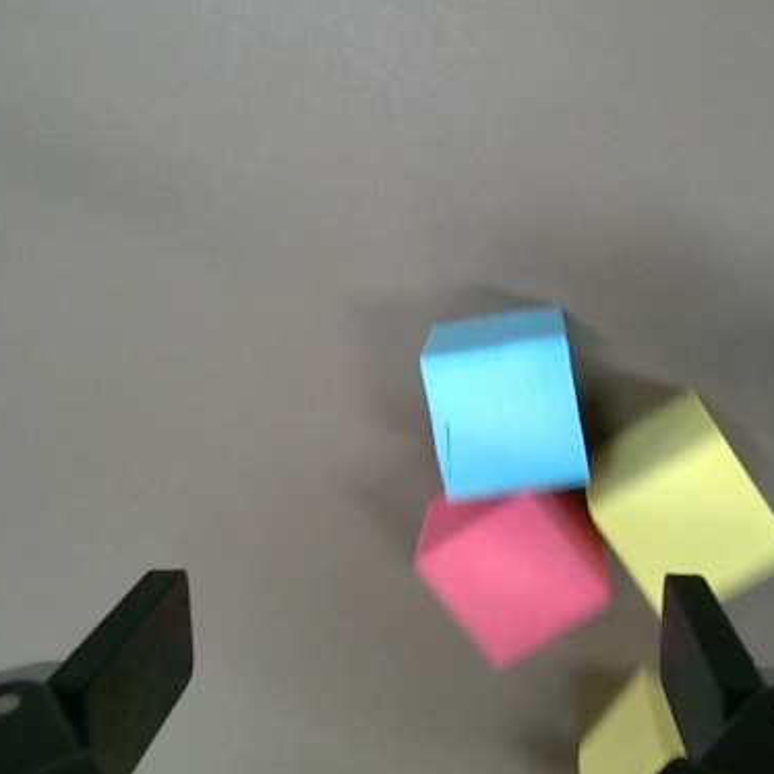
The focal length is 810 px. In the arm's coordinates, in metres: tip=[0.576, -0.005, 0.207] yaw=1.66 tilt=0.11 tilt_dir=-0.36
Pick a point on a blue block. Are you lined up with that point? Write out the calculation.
Blue block: pixel (499, 383)
Spot straight below the gripper: (469, 404)
Error right in the image ~ 0.013 m
Error up in the image ~ 0.008 m
Image right, in the arm's axes = (cos(yaw), sin(yaw)) = (cos(1.66), sin(1.66)) = (-0.089, 0.996)
Image up, in the arm's axes = (-sin(yaw), cos(yaw)) = (-0.996, -0.089)
Move = error right * image right + error up * image up = 0.013 * (-0.089, 0.996) + 0.008 * (-0.996, -0.089) = (-0.009, 0.012) m
Target = tip + move = (0.576, -0.005) + (-0.009, 0.012) = (0.567, 0.007) m
Length of the move = sqrt((-0.009)**2 + 0.012**2) = 0.015 m
Lined up (within 0.02 m)? 0.015 < 0.02, so yes
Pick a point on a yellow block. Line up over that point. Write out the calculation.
Yellow block: pixel (679, 508)
Spot straight below the gripper: (469, 404)
Error right in the image ~ 0.084 m
Error up in the image ~ -0.044 m
Image right, in the arm's axes = (cos(yaw), sin(yaw)) = (cos(1.66), sin(1.66)) = (-0.089, 0.996)
Image up, in the arm's axes = (-sin(yaw), cos(yaw)) = (-0.996, -0.089)
Move = error right * image right + error up * image up = 0.084 * (-0.089, 0.996) + (-0.044) * (-0.996, -0.089) = (0.036, 0.088) m
Target = tip + move = (0.576, -0.005) + (0.036, 0.088) = (0.612, 0.083) m
Length of the move = sqrt(0.036**2 + 0.088**2) = 0.095 m
Lined up already (within 0.02 m)? 0.095 >= 0.02, so no
